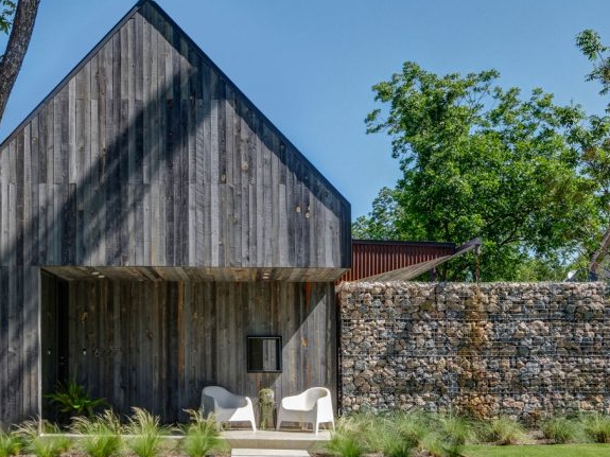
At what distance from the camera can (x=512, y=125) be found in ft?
93.0

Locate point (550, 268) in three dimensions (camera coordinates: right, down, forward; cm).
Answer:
(855, 141, 2946)

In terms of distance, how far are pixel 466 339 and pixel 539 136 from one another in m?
15.6

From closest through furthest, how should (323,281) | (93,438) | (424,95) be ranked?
(93,438)
(323,281)
(424,95)

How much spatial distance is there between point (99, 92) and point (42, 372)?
4.26 m

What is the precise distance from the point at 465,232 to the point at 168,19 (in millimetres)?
15511

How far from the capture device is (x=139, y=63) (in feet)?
40.0

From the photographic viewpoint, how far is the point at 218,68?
39.8 feet

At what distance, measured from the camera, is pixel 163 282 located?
14.2 meters

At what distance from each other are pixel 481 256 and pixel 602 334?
39.2 ft

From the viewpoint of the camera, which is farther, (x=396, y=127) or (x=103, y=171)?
(x=396, y=127)

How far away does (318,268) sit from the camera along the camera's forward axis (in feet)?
39.4

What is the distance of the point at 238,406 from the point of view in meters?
13.5

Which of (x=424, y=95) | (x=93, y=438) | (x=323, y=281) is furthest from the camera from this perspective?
(x=424, y=95)

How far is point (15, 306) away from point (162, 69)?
389 cm

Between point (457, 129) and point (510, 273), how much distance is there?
496cm

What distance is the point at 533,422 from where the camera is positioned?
1399 centimetres

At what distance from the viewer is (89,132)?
12.0 meters

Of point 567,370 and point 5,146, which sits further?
point 567,370

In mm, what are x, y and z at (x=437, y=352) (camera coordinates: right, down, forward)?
(2203, 2059, 14141)

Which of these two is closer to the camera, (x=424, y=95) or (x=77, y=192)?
(x=77, y=192)

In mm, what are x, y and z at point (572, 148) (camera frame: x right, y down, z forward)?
(3217, -957, 10119)

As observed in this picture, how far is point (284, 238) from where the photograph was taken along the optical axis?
11.8 metres
